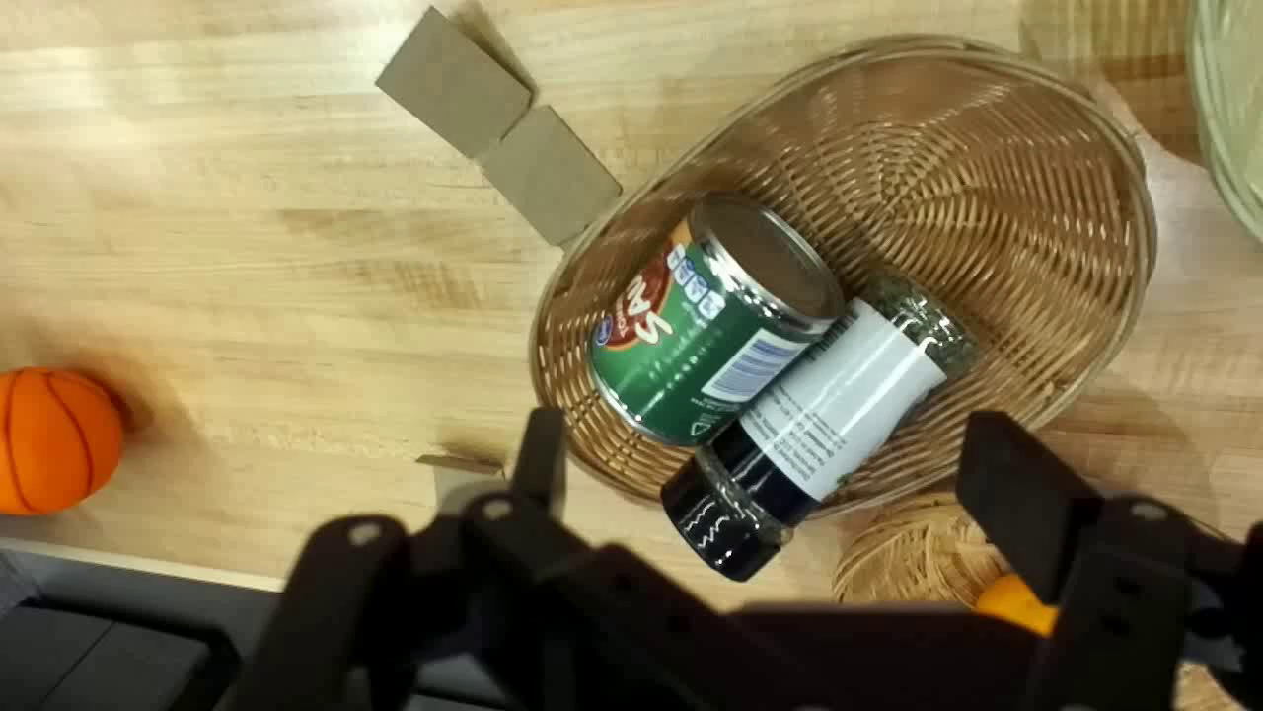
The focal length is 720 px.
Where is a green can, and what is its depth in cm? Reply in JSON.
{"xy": [691, 347], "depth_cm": 24.9}
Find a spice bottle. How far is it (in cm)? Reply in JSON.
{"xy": [839, 400], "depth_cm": 25.8}
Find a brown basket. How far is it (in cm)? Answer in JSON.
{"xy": [997, 188], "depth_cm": 25.8}
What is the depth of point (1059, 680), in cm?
7.2
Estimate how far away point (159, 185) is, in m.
0.357
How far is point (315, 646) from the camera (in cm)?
8.4
